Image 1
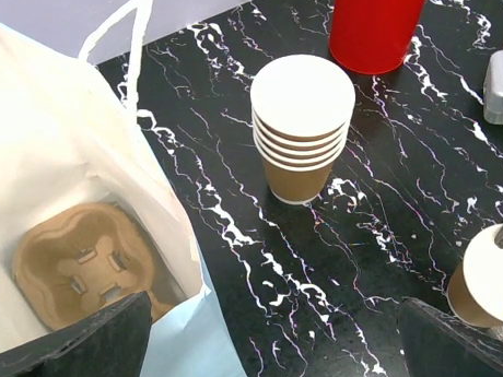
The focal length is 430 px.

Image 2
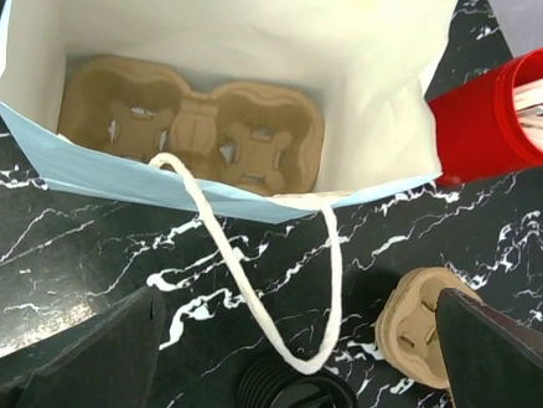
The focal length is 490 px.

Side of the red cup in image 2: right.
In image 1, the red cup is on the right.
